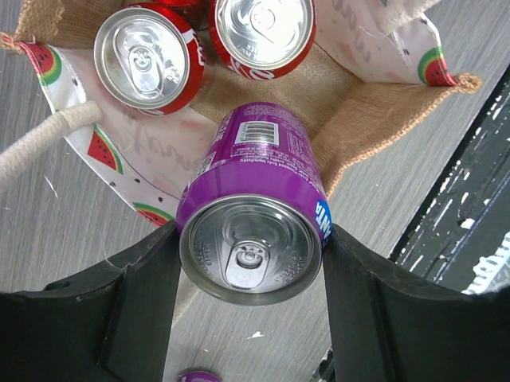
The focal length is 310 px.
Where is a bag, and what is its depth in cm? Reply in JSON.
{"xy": [340, 81], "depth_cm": 29.3}
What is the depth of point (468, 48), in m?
0.289
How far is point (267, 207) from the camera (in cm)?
11.3
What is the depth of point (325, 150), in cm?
20.5
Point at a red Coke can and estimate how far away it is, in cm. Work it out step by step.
Position in the image: (149, 59)
Edge pixels: (103, 83), (197, 36)
Size in the image = sqrt((197 - 103)^2 + (83 - 36)^2) = 105 px
Physical size: about 6.1 cm
Distance from the camera = focal length * physical size / size in the image = 310 * 6.1 / 105 = 18.0 cm
